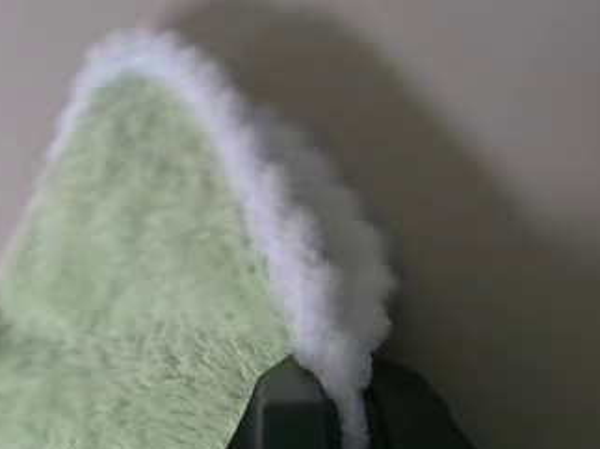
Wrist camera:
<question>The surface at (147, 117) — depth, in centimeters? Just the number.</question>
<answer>11.9</answer>
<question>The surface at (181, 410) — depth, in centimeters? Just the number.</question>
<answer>11.2</answer>
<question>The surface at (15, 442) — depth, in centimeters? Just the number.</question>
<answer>14.7</answer>
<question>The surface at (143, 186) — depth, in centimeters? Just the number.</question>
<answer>12.0</answer>
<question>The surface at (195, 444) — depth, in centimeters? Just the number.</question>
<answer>10.9</answer>
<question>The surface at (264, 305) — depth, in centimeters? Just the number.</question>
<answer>9.8</answer>
